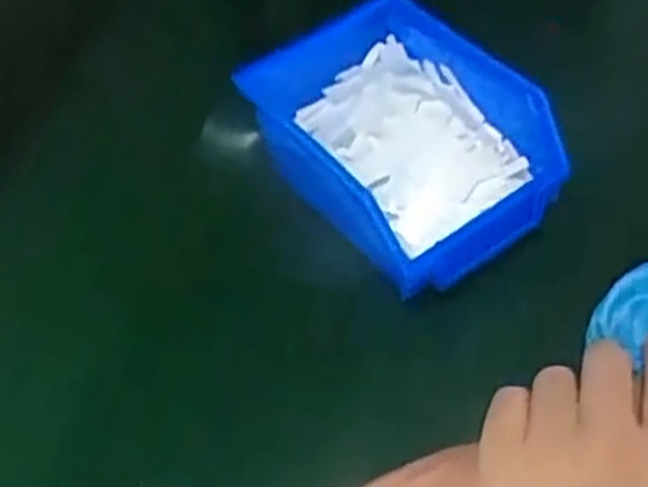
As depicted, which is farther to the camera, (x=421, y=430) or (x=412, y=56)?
(x=421, y=430)

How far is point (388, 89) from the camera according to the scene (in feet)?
1.580

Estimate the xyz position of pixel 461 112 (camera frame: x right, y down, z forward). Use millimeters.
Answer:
(70, -67, 465)

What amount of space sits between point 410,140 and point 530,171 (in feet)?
0.205

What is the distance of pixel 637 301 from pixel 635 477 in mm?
98

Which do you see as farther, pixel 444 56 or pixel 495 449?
pixel 444 56

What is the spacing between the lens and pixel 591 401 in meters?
0.325

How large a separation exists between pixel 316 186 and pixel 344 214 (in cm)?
2.4

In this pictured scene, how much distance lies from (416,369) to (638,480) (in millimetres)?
421

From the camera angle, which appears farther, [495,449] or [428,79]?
[428,79]

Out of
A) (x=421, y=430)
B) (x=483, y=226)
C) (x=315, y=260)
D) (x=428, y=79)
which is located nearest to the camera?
(x=483, y=226)

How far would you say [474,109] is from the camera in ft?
1.523

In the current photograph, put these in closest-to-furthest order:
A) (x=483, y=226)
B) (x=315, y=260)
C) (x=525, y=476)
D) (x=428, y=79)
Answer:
1. (x=525, y=476)
2. (x=483, y=226)
3. (x=428, y=79)
4. (x=315, y=260)

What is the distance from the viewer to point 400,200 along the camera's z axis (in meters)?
0.446

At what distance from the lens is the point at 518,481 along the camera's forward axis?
0.308 meters

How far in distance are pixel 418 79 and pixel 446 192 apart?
7.1cm

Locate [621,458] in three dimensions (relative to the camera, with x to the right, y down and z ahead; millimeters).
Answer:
(102, 73, 307)

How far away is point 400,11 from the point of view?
49.1cm

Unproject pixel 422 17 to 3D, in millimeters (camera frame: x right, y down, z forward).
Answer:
(51, -118, 478)

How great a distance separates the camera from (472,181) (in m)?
0.451

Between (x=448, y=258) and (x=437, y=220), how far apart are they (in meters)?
0.022

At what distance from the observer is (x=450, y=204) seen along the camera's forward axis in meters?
0.445

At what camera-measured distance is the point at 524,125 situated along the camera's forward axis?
44.8cm
